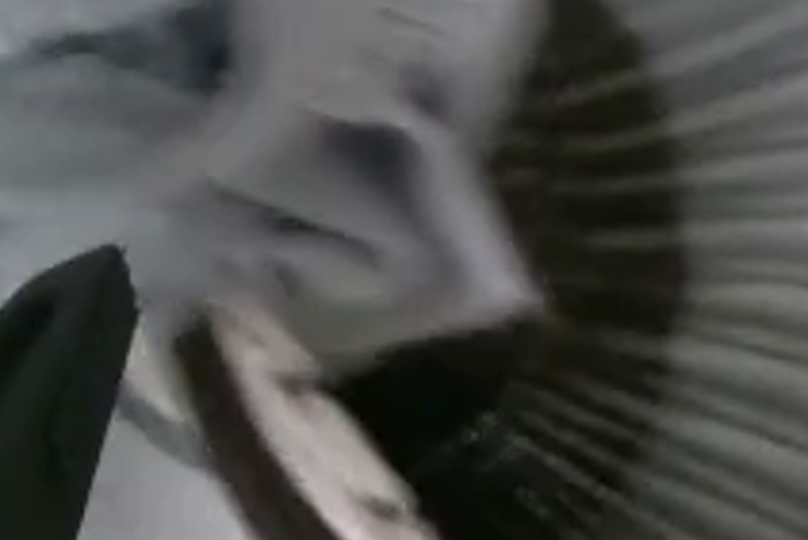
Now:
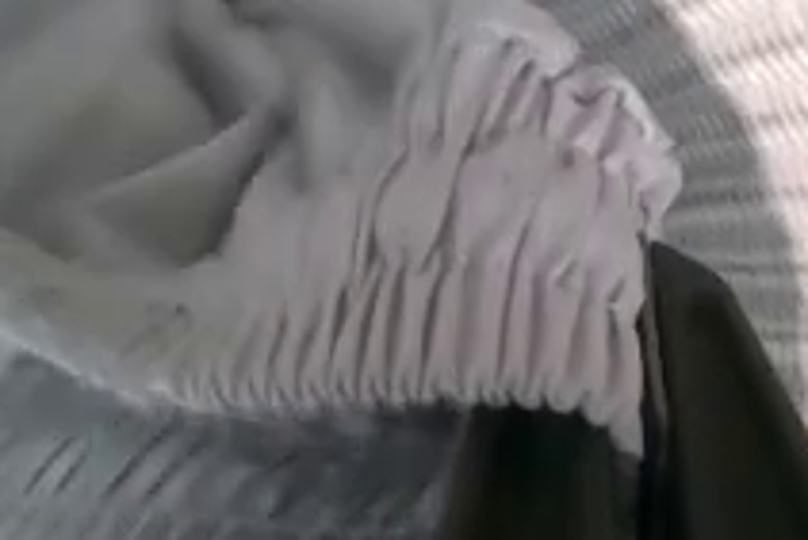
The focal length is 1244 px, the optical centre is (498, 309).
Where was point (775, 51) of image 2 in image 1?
out of view
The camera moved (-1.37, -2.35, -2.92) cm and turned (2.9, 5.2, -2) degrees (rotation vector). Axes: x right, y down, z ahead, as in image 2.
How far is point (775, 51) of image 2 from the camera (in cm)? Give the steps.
Same point in image 1: out of view, so can't triangulate
Depth ≈ 51.1 cm
